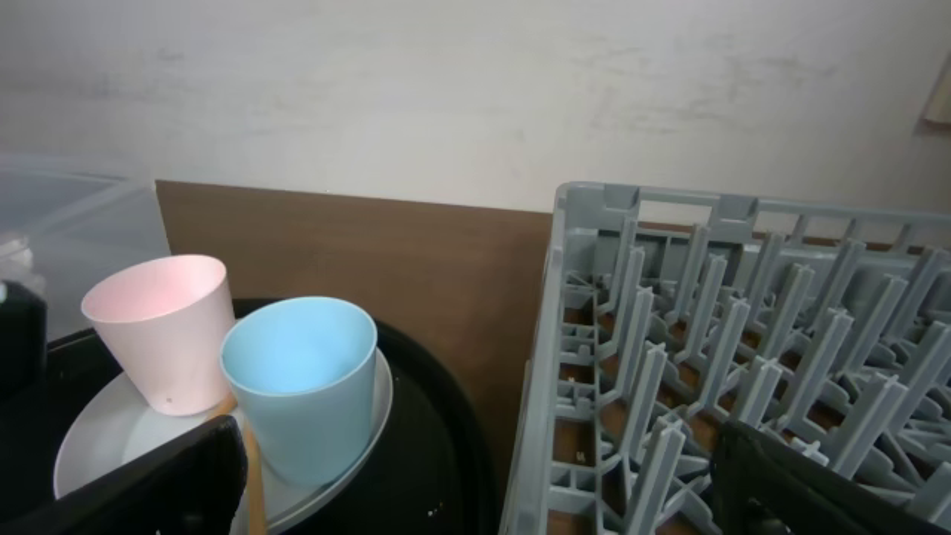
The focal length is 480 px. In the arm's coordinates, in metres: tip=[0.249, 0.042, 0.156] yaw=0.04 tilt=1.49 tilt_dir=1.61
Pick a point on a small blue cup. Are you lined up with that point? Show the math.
Small blue cup: at (299, 349)
Spot straight below the gripper: below the picture
Error right in the picture ~ -0.099 m
Error up in the picture ~ 0.153 m
Picture right, in the arm's axes = (cos(yaw), sin(yaw)) = (cos(0.04), sin(0.04)) = (0.999, 0.040)
Picture up, in the arm's axes = (-sin(yaw), cos(yaw)) = (-0.040, 0.999)
Move = error right * picture right + error up * picture up = -0.099 * (0.999, 0.040) + 0.153 * (-0.040, 0.999) = (-0.105, 0.149) m
Target = tip + move = (0.249, 0.042) + (-0.105, 0.149) = (0.144, 0.191) m
Distance to move = sqrt((-0.105)**2 + 0.149**2) = 0.182 m
Lined up (within 0.02 m)? 0.182 >= 0.02, so no
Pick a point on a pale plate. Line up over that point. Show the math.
Pale plate: at (121, 430)
Spot straight below the gripper: below the picture
Error right in the picture ~ -0.215 m
Error up in the picture ~ 0.141 m
Picture right, in the arm's axes = (cos(yaw), sin(yaw)) = (cos(0.04), sin(0.04)) = (0.999, 0.040)
Picture up, in the arm's axes = (-sin(yaw), cos(yaw)) = (-0.040, 0.999)
Move = error right * picture right + error up * picture up = -0.215 * (0.999, 0.040) + 0.141 * (-0.040, 0.999) = (-0.220, 0.132) m
Target = tip + move = (0.249, 0.042) + (-0.220, 0.132) = (0.029, 0.174) m
Distance to move = sqrt((-0.220)**2 + 0.132**2) = 0.257 m
Lined up before the move (within 0.02 m)? 0.257 >= 0.02, so no
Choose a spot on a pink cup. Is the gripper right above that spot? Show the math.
Pink cup: at (173, 358)
Spot straight below the gripper: below the picture
Error right in the picture ~ -0.172 m
Error up in the picture ~ 0.149 m
Picture right, in the arm's axes = (cos(yaw), sin(yaw)) = (cos(0.04), sin(0.04)) = (0.999, 0.040)
Picture up, in the arm's axes = (-sin(yaw), cos(yaw)) = (-0.040, 0.999)
Move = error right * picture right + error up * picture up = -0.172 * (0.999, 0.040) + 0.149 * (-0.040, 0.999) = (-0.178, 0.142) m
Target = tip + move = (0.249, 0.042) + (-0.178, 0.142) = (0.071, 0.184) m
Distance to move = sqrt((-0.178)**2 + 0.142**2) = 0.228 m
Lined up (within 0.02 m)? 0.228 >= 0.02, so no
